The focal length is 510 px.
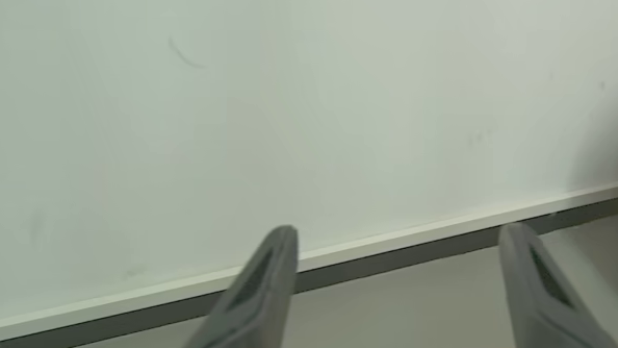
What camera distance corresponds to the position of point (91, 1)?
0.51 meters

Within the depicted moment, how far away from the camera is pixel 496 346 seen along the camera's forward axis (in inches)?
23.40

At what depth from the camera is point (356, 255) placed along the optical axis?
0.69 m

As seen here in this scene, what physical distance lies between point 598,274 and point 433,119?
34.2cm

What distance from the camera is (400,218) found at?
2.271 ft

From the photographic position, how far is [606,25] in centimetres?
61.9

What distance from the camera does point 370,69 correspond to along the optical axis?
0.59m

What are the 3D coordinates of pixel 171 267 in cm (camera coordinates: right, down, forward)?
(-16.8, 11.6, 65.0)

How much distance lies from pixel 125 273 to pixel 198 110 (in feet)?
0.74

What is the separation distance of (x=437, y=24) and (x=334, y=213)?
26.3 cm

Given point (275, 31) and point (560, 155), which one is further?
point (560, 155)

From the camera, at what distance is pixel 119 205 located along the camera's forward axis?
600mm

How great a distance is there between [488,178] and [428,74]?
0.19 m

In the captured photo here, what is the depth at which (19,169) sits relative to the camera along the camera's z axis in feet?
1.84

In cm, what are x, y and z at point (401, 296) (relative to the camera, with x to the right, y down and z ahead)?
(12.8, 17.1, 68.7)

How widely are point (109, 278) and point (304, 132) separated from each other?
29.2 cm

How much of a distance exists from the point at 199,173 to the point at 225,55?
137 mm

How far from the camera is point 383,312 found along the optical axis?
26.29 inches

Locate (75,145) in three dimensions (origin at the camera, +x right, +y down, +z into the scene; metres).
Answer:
(-0.234, -0.027, 0.561)
